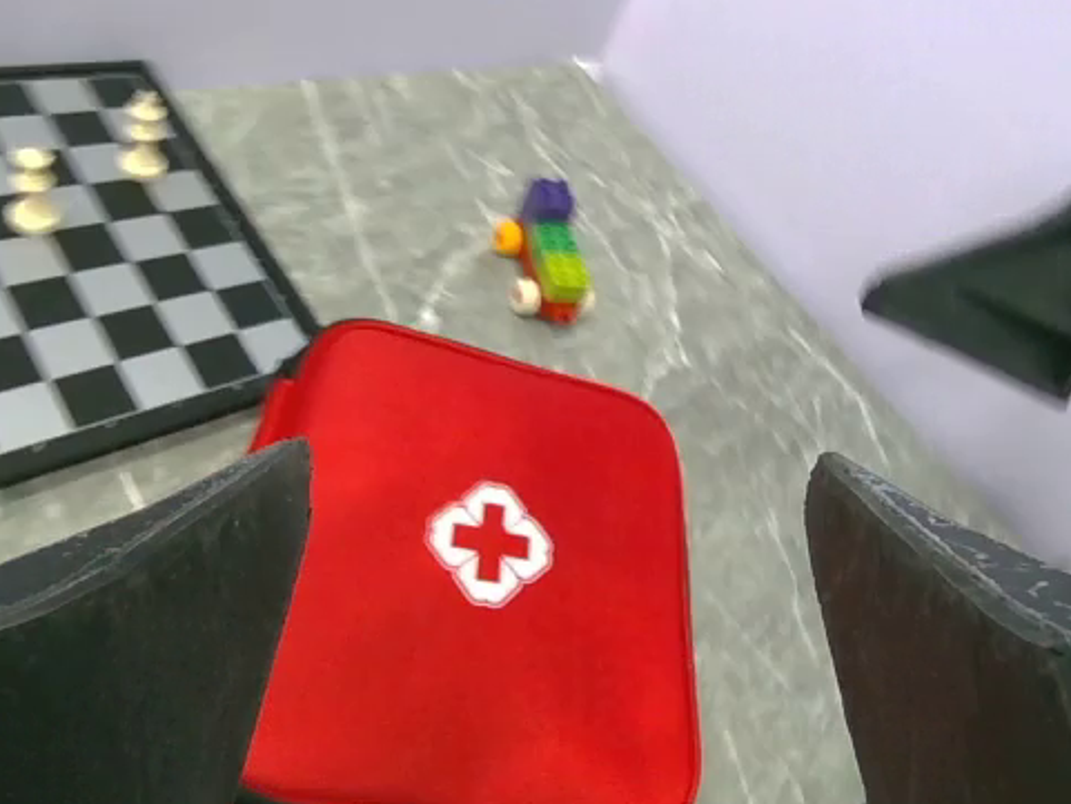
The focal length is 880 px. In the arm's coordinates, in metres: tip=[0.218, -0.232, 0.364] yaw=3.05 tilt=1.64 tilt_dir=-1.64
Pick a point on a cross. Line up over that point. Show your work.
Cross: at (493, 544)
Going straight down, the gripper lands: below the image
Error right in the image ≈ 0.060 m
Error up in the image ≈ 0.138 m
Image right, in the arm's axes = (cos(yaw), sin(yaw)) = (cos(3.05), sin(3.05)) = (-0.996, 0.091)
Image up, in the arm's axes = (-sin(yaw), cos(yaw)) = (-0.091, -0.996)
Move = error right × image right + error up × image up = 0.060 × (-0.996, 0.091) + 0.138 × (-0.091, -0.996) = (-0.072, -0.132) m
Target = tip + move = (0.218, -0.232) + (-0.072, -0.132) = (0.146, -0.364) m
Length of the move = √((-0.072)² + (-0.132)²) = 0.150 m
Lined up before the move (within 0.02 m)? 0.150 ≥ 0.02, so no
